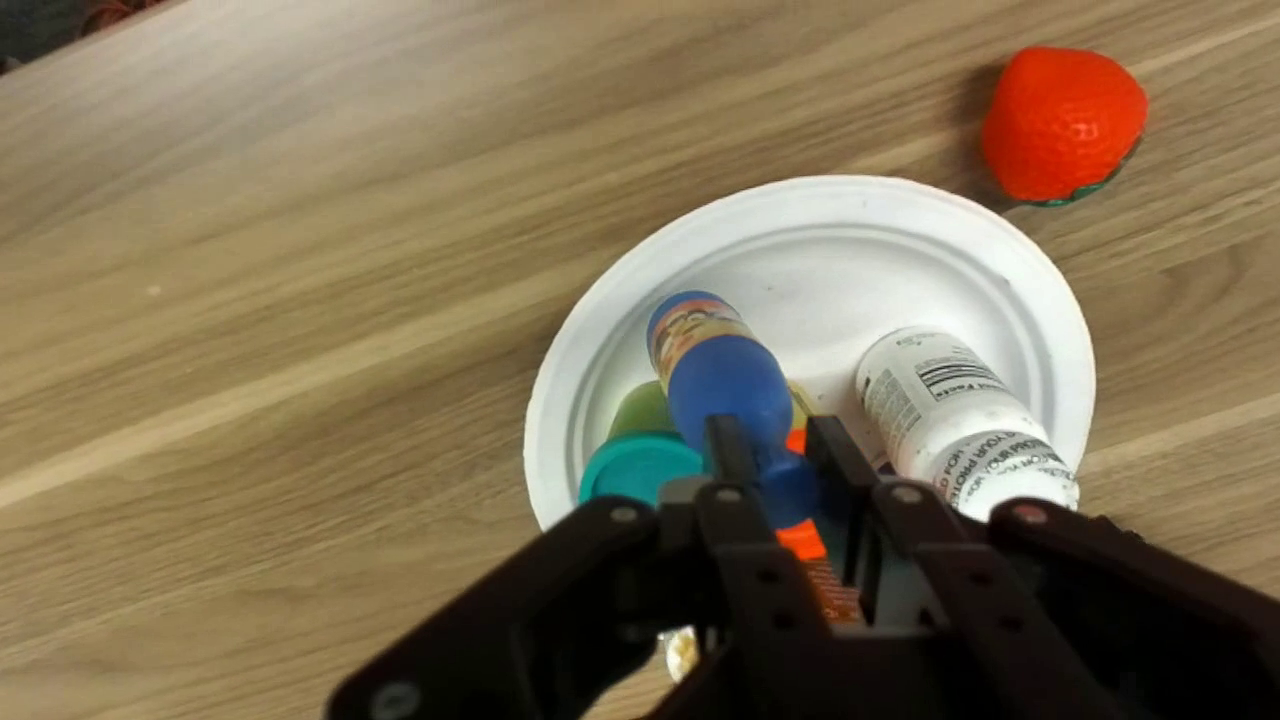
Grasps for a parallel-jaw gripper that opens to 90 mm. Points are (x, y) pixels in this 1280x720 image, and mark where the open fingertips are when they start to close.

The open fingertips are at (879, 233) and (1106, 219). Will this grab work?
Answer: No

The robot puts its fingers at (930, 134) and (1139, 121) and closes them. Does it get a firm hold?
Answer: Yes

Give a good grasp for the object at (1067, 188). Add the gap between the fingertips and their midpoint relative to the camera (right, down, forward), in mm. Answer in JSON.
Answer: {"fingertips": [[986, 223], [1091, 10]], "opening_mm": 69, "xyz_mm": [127, -78, 239]}

